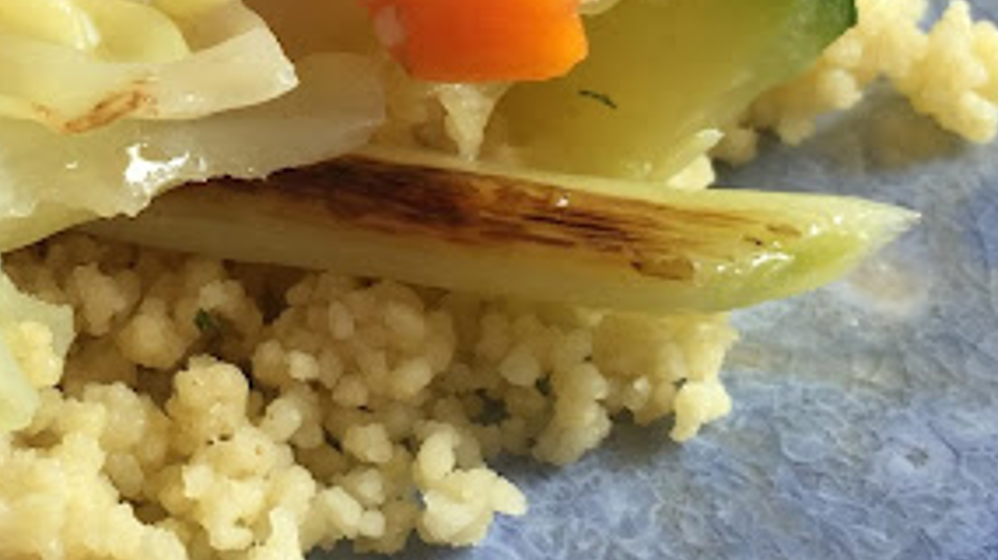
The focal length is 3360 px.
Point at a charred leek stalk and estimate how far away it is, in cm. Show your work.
Location: (523, 232)
Opposite edges: (89, 225), (880, 246)
Span in pixels = sqrt((880 - 89)**2 + (246 - 225)**2) = 791 px
True span ~ 6.3 cm
Distance = focal length * true span / span in pixels = 3360 * 6.3 / 791 = 26.8 cm
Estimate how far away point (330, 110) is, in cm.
26.8
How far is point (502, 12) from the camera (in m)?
0.258
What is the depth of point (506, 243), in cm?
26.6
